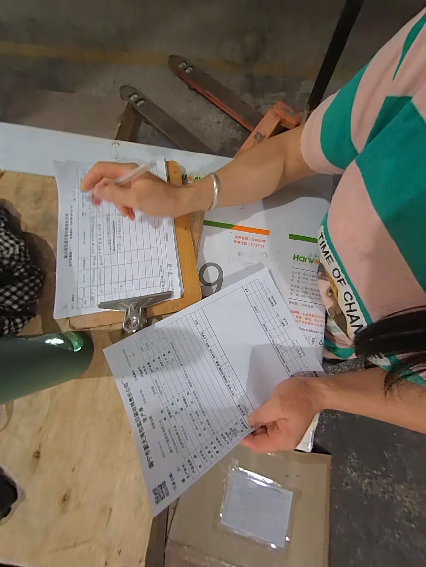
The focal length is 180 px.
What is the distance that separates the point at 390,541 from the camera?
997 mm

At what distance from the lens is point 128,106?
150.5 cm

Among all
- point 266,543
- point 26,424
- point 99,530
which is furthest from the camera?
point 266,543

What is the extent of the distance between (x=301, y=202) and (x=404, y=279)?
26.7 centimetres

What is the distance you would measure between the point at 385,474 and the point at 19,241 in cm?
188.3

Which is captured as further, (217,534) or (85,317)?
(217,534)

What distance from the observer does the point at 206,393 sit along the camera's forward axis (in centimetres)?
28.2

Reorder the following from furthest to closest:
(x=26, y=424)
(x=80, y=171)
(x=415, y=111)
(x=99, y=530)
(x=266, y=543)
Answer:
(x=266, y=543), (x=80, y=171), (x=26, y=424), (x=99, y=530), (x=415, y=111)

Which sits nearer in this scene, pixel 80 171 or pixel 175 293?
pixel 175 293

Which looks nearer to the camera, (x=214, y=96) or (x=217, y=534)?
(x=217, y=534)

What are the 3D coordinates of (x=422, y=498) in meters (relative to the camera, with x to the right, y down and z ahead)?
(1.190, 1.224, 1.048)

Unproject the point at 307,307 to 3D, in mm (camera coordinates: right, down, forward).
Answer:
(167, 42, 324)

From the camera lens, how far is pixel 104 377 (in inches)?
11.43

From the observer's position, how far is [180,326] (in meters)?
0.30

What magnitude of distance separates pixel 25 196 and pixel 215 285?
0.42m

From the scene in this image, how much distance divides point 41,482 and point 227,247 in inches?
17.69

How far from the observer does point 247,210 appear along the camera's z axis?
36.7cm

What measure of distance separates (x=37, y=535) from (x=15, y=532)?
31mm

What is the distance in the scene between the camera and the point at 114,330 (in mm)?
304

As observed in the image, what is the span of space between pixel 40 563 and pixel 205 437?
0.26 meters

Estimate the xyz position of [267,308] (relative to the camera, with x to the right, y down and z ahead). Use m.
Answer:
(0.095, 0.043, 0.321)

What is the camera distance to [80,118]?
1576 mm

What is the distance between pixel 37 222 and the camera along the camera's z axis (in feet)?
1.16
